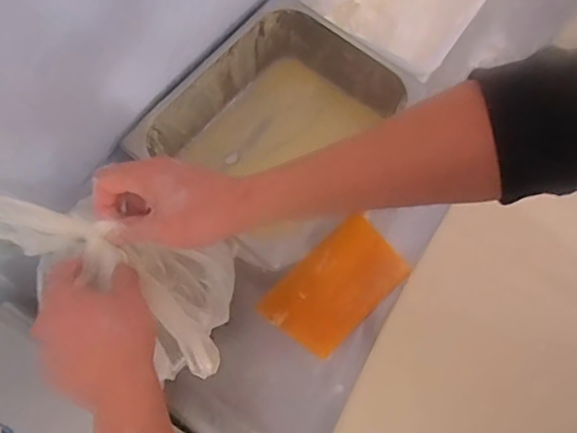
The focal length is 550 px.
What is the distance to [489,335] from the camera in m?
0.696

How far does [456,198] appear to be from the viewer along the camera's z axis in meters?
0.421

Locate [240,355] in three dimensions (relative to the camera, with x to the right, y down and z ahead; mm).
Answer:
(-61, 178, 698)

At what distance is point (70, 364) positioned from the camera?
0.387 m

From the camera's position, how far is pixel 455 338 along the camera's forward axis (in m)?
0.702

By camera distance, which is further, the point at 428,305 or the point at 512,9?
the point at 512,9

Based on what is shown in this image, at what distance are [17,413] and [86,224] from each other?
252 millimetres

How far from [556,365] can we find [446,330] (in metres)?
0.136

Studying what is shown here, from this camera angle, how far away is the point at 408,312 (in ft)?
2.333

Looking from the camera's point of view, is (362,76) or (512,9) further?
(512,9)

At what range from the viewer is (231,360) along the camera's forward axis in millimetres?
697

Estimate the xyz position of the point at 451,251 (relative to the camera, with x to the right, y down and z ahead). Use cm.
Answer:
(21.0, 4.5, 70.6)

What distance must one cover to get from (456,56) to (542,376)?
0.486m

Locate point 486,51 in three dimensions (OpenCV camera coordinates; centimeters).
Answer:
(31.1, -25.9, 86.0)

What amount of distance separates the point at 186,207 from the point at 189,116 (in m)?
0.361

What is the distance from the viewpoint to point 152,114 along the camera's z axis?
709mm

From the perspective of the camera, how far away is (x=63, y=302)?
1.368 ft

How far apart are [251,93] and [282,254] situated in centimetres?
30.1

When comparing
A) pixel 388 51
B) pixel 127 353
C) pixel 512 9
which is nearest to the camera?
pixel 127 353

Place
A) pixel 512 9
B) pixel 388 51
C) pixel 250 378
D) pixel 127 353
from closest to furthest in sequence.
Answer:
pixel 127 353 < pixel 250 378 < pixel 388 51 < pixel 512 9

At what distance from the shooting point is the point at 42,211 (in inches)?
19.87

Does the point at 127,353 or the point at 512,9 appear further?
the point at 512,9

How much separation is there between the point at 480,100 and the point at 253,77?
512mm
